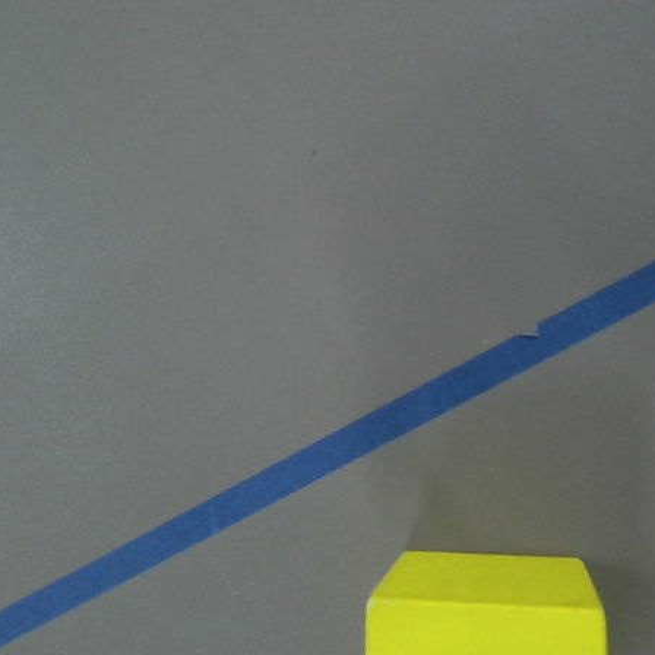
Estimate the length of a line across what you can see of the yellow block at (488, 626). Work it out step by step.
True size ~ 4.8 cm
Edge pixels: (367, 626), (604, 626)
Size in pixels = 604 - 367 = 237 px
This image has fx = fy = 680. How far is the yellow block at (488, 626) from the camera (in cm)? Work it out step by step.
Depth = focal length * true size / size in pixels = 680 * 4.8 / 237 = 13.8 cm
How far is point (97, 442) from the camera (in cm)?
20.9
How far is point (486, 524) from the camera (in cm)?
18.8
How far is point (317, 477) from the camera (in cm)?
19.7
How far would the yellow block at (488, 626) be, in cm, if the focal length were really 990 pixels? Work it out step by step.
Depth = focal length * true size / size in pixels = 990 * 4.8 / 237 = 20.1 cm
